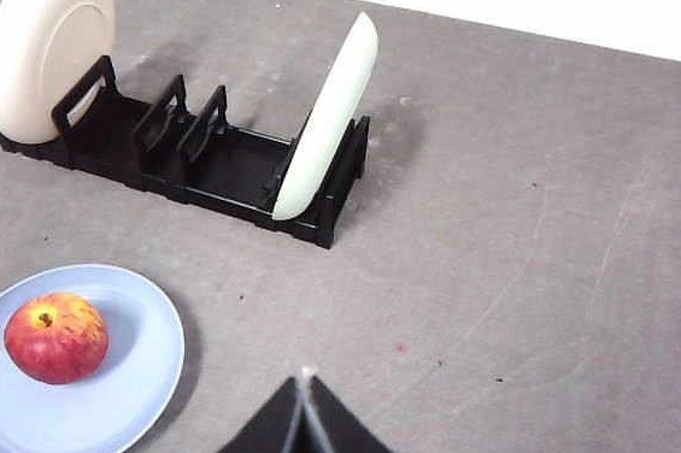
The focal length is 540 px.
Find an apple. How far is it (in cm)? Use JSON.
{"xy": [57, 336], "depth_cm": 41.7}
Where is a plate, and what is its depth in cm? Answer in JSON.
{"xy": [92, 412], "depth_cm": 46.2}
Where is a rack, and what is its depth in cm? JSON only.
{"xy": [211, 156], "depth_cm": 61.2}
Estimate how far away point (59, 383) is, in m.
0.44
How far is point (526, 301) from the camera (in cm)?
52.2
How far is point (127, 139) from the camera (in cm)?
62.4
